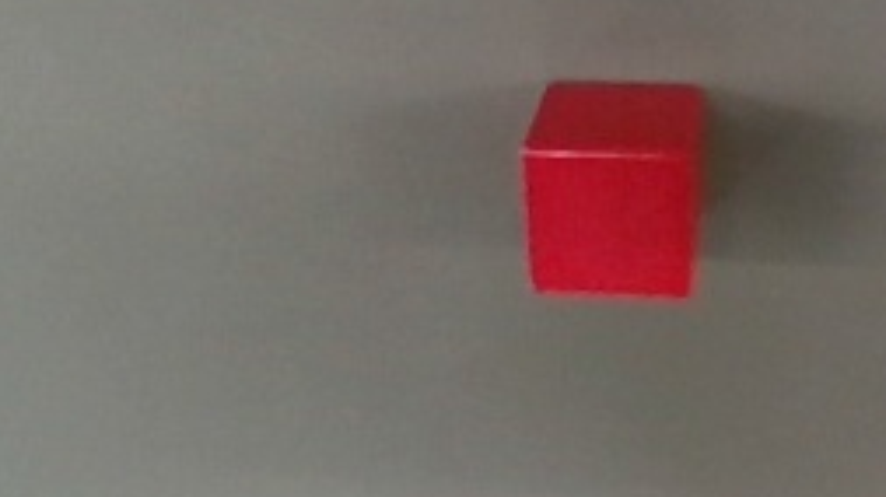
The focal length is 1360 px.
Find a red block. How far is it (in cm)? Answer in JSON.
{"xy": [611, 152], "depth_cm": 37.7}
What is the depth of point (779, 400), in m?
0.471
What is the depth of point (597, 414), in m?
0.481
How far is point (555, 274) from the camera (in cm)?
39.8
